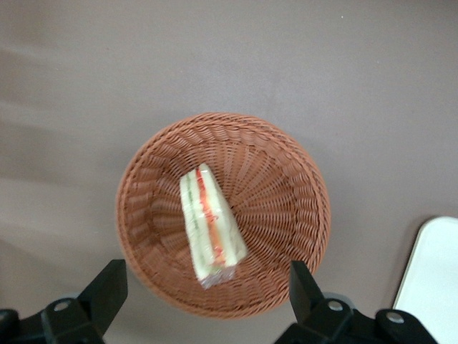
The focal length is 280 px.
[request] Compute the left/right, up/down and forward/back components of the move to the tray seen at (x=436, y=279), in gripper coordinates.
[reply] Right: 336 millimeters, down: 154 millimeters, forward: 245 millimeters.
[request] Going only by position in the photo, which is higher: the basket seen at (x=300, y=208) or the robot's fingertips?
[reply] The basket seen at (x=300, y=208).
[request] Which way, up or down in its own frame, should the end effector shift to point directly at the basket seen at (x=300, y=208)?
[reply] Down.
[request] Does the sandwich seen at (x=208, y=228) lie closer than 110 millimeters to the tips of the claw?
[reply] No.
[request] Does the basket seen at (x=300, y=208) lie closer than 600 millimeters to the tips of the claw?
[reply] Yes.
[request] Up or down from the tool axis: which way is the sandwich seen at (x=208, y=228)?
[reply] Down.
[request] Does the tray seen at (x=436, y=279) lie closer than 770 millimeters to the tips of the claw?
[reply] Yes.
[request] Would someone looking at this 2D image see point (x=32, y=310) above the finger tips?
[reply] No.
